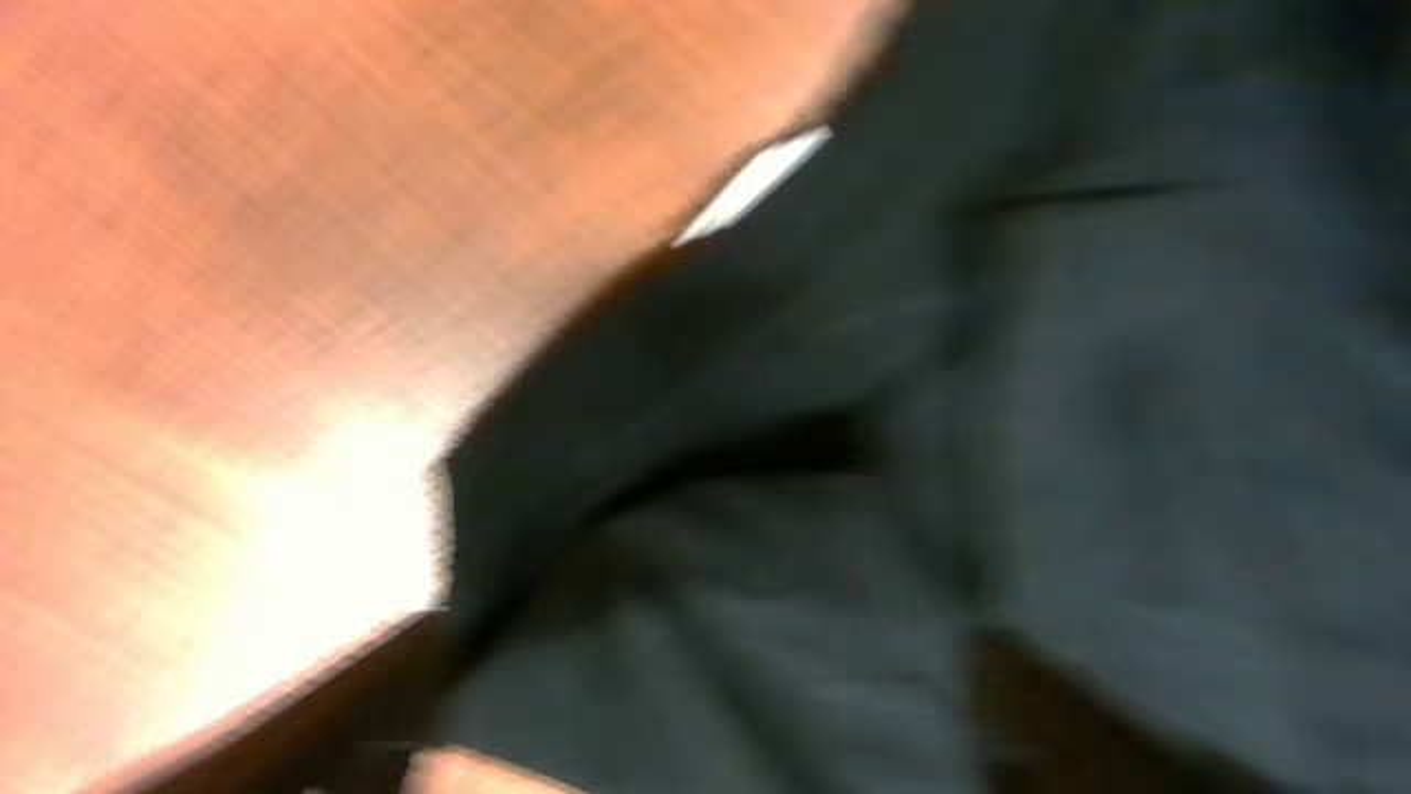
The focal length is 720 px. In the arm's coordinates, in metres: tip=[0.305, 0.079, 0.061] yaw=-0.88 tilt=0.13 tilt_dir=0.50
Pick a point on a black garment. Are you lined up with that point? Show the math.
Black garment: pixel (1002, 395)
Going straight down, the gripper lands at: (697, 449)
Gap right in the picture: about 0.068 m
Gap up in the picture: about 0.013 m
Picture right, in the arm's axes = (cos(yaw), sin(yaw)) = (cos(-0.88), sin(-0.88)) = (0.637, -0.771)
Picture up, in the arm's axes = (-sin(yaw), cos(yaw)) = (0.771, 0.637)
Move = gap right * picture right + gap up * picture up = 0.068 * (0.637, -0.771) + 0.013 * (0.771, 0.637) = (0.053, -0.044) m
New position = tip + move = (0.305, 0.079) + (0.053, -0.044) = (0.358, 0.035) m
Length of the move = sqrt(0.053^2 + (-0.044)^2) = 0.069 m
Lined up (within 0.02 m)? 0.069 >= 0.02, so no
